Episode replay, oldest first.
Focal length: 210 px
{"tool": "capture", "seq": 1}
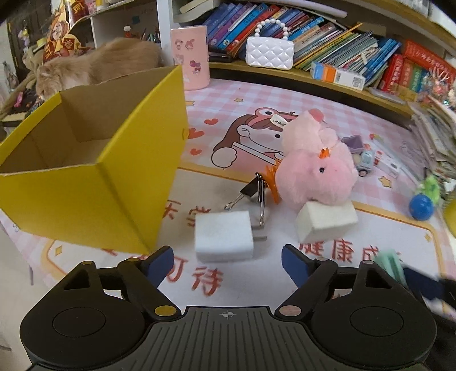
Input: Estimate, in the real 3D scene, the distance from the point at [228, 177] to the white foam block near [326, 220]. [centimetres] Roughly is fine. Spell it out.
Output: fourteen centimetres
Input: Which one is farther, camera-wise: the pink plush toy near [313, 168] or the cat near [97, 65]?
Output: the cat
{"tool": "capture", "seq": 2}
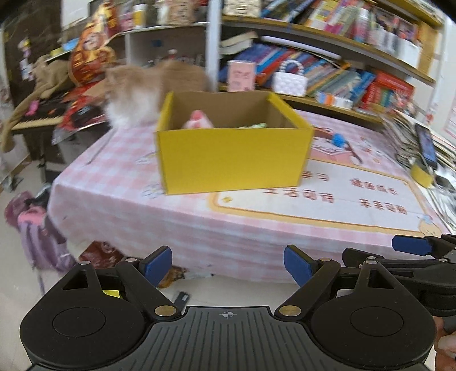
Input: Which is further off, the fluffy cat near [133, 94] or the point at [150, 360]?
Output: the fluffy cat near [133, 94]
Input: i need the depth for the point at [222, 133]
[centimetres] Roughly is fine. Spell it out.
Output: twenty-eight centimetres
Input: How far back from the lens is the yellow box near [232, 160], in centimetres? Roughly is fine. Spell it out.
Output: thirty-two centimetres
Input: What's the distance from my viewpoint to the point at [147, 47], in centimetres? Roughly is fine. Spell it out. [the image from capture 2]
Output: eighty-three centimetres
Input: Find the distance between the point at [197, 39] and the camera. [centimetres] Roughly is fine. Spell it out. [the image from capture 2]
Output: eighty-four centimetres
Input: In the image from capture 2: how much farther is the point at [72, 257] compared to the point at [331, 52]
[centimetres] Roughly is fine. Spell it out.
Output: twenty-three centimetres
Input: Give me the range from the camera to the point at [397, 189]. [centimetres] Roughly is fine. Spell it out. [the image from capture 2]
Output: forty-one centimetres
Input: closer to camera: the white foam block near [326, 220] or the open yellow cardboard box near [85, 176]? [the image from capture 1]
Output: the open yellow cardboard box
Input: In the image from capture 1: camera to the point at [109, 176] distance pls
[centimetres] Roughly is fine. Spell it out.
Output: twelve centimetres
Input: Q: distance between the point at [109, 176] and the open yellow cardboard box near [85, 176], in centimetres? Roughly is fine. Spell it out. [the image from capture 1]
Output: two centimetres
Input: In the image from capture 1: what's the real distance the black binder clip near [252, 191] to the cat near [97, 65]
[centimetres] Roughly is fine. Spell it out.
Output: fifty-two centimetres
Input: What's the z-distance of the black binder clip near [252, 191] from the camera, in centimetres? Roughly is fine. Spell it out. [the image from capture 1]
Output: twenty centimetres
